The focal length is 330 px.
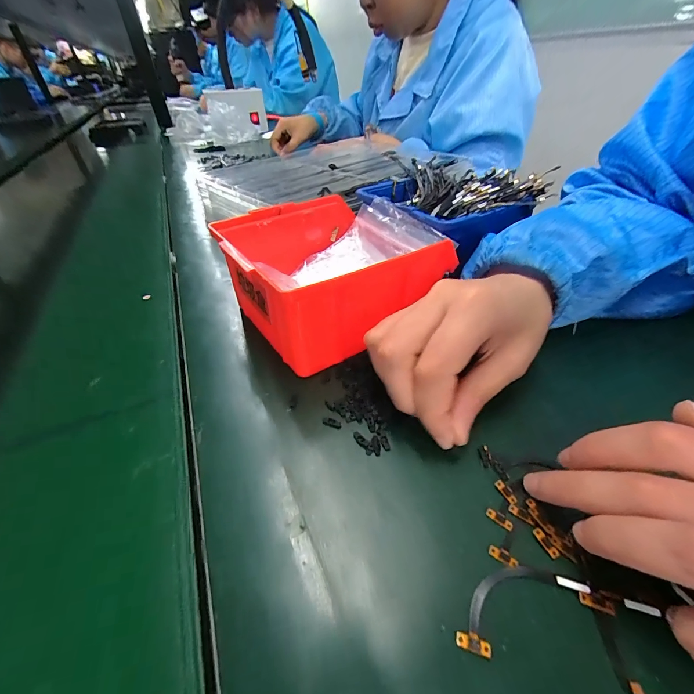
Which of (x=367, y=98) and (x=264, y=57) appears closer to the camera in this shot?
(x=367, y=98)

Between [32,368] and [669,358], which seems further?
[32,368]

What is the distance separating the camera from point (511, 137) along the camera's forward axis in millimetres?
527

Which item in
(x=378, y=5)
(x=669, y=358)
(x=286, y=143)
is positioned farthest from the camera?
(x=286, y=143)

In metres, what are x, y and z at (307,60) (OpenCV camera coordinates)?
(-0.100, -0.719, 0.837)

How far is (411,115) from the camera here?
0.58m

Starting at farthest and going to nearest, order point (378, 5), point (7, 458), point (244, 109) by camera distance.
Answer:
point (7, 458), point (244, 109), point (378, 5)

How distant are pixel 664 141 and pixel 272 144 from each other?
0.63 meters

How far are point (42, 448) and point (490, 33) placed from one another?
160.4 cm

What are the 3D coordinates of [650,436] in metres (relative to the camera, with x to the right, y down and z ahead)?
(0.108, 0.032, 0.119)

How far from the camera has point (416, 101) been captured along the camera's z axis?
56.7 centimetres

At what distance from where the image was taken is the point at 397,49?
0.59 m

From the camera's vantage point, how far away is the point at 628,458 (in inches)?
4.77

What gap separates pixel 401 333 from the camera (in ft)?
0.54

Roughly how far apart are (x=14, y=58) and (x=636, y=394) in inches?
99.66

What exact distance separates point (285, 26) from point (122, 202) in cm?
72.3

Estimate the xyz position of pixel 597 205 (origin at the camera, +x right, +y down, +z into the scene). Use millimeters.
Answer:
(182, -103, 243)

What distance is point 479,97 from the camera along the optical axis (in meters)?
0.49

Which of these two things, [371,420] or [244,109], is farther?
[244,109]

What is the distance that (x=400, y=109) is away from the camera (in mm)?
589

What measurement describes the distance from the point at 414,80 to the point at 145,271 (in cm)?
114.6

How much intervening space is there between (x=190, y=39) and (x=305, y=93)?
75.0 centimetres

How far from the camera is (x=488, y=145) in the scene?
531mm
